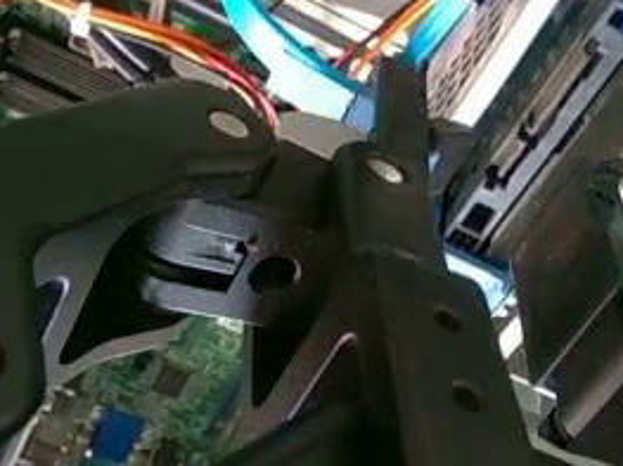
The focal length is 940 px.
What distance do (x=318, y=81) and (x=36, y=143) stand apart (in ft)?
0.230

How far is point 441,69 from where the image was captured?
0.822ft

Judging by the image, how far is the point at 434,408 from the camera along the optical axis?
0.256ft

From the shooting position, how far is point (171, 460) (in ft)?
1.636

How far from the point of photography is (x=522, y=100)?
0.194 metres

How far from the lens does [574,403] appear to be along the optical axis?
124mm

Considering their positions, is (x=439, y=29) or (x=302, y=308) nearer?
(x=302, y=308)

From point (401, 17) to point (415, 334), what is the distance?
0.200 meters

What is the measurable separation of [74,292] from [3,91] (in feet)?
0.963

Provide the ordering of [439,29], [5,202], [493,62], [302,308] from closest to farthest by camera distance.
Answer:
1. [5,202]
2. [302,308]
3. [493,62]
4. [439,29]

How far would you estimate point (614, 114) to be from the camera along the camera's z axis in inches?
7.32

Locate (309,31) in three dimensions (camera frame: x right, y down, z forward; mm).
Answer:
(0, -77, 357)

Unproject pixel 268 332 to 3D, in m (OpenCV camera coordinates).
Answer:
(-0.005, 0.012, 0.119)

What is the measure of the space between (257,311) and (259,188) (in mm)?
16

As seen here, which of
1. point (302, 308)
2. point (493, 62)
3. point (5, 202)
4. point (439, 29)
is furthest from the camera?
point (439, 29)

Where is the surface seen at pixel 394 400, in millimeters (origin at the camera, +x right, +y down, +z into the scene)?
(7, 14, 78)

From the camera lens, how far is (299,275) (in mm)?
115

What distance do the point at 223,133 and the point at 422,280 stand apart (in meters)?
0.032

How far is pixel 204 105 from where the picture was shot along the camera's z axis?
0.114 metres

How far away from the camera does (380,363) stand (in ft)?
0.275

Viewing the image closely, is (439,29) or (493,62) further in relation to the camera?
(439,29)

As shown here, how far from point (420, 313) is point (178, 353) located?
377 mm
